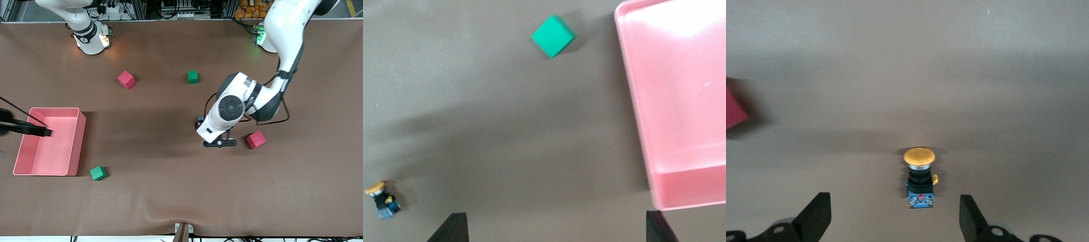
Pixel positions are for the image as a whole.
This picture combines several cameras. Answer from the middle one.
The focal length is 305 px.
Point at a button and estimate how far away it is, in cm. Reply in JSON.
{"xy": [382, 199], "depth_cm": 65.9}
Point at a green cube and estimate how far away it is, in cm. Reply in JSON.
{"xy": [553, 36], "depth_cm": 47.5}
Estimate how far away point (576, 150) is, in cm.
58.1
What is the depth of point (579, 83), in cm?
54.4
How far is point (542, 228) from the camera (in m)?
0.645
